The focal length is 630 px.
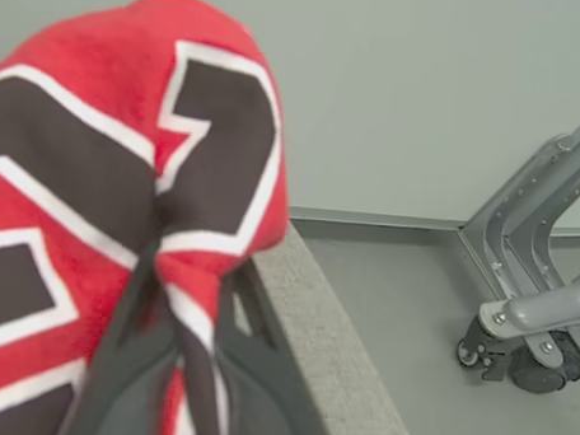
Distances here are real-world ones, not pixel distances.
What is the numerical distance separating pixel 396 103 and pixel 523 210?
236 millimetres

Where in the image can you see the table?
(356, 402)

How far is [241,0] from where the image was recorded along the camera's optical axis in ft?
1.66

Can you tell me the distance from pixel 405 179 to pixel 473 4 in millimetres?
239

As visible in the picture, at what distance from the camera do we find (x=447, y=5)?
0.59 metres

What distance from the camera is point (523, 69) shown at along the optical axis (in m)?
0.70

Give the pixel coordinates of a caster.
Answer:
[522, 364]

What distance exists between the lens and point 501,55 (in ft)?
2.21

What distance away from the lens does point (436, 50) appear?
0.64 m

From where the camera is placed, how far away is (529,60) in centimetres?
69.4

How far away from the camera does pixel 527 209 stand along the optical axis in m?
0.80

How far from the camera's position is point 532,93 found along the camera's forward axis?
0.74 meters

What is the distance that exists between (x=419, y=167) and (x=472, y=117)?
0.08 meters

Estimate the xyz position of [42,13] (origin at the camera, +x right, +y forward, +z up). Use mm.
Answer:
(-188, 451, 156)

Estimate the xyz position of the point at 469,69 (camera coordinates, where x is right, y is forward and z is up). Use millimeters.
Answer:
(183, 675, 154)
